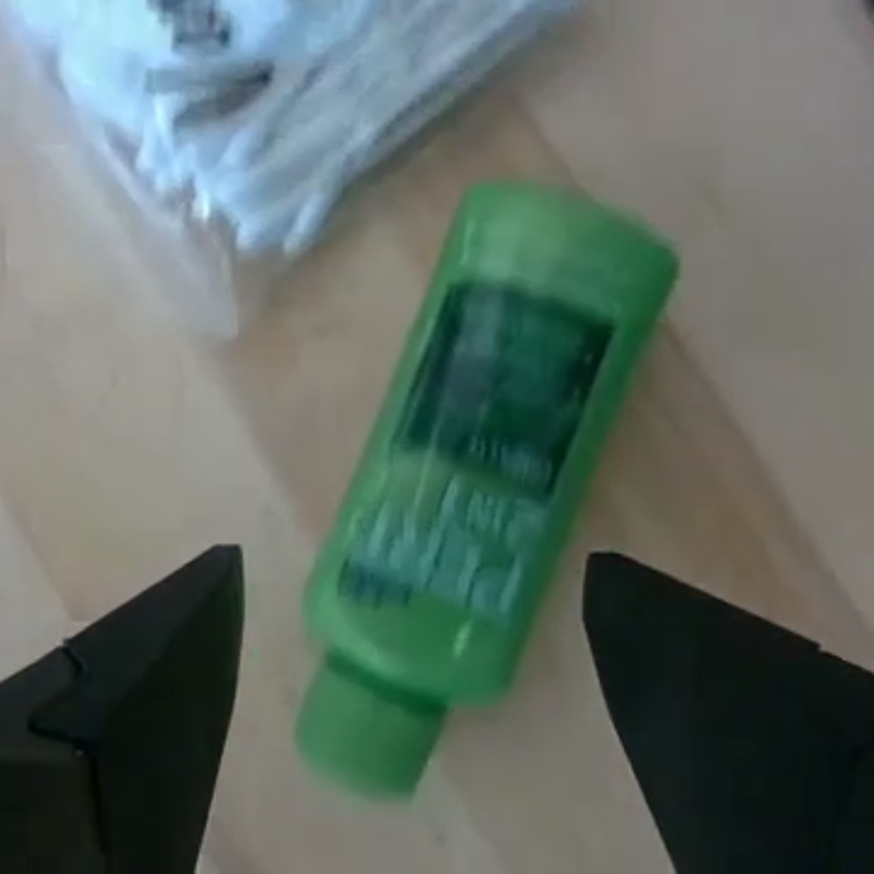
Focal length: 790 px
How far must the end effector move forward until its tips are level with the small green bottle?
Approx. 15 mm.
Where does the small green bottle sit, left or right, with respect to the gripper?
Right, as far as I can tell.
In the wrist cam, what up/down offset separates the end effector's pointing axis from the small green bottle?
The small green bottle is 12 mm up.
